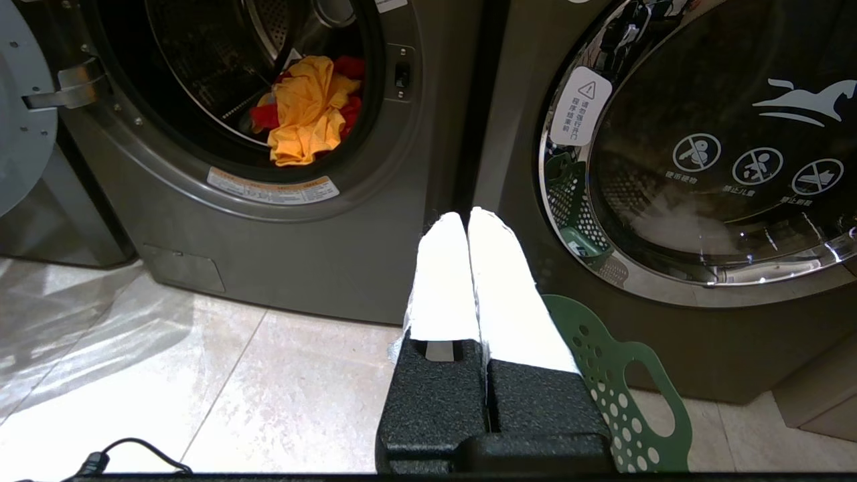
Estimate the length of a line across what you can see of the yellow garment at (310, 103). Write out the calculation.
True size ~ 20.0 cm
Opposite edges: (290, 164), (326, 57)
Size in pixels = sqrt((326 - 290)**2 + (164 - 57)**2) = 113 px
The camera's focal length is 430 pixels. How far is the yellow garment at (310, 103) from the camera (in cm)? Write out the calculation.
Depth = focal length * true size / size in pixels = 430 * 20.0 / 113 = 76.1 cm
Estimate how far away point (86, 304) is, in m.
0.954
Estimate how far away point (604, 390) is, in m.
0.651
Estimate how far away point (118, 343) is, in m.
0.896
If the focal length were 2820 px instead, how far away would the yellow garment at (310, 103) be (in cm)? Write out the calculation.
Depth = focal length * true size / size in pixels = 2820 * 20.0 / 113 = 499.1 cm
